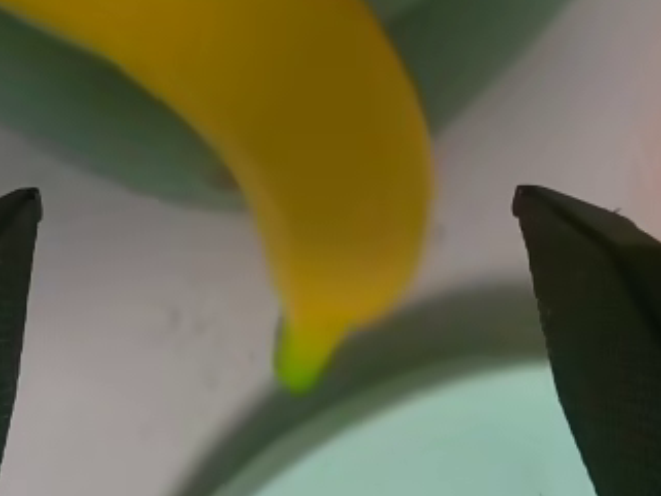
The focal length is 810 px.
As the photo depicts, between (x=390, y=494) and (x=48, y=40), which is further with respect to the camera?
(x=390, y=494)

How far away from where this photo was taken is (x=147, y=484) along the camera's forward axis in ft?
0.683

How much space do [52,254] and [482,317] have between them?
0.373ft

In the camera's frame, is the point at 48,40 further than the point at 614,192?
No

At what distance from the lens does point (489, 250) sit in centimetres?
21.6

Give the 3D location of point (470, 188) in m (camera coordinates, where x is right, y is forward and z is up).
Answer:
(0.034, 0.206, 0.015)

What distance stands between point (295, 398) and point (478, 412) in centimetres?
5.2

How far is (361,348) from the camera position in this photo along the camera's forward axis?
0.215m

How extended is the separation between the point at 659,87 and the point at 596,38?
25 mm

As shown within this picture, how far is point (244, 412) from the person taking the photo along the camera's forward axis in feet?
0.690

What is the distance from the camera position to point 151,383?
196mm

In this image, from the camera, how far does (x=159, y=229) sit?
181 mm

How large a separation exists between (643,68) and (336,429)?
4.68 inches

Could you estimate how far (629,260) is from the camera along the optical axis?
106 millimetres

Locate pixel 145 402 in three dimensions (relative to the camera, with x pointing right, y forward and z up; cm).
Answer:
(-4.5, 19.8, -3.8)

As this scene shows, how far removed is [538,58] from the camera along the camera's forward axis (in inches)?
7.79

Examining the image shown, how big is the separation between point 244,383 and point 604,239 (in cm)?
11.7

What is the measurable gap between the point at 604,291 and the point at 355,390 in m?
0.120

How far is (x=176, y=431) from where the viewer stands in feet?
0.672

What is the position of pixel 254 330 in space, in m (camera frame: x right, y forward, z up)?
(-0.019, 0.201, -0.020)

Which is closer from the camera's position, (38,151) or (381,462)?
(38,151)
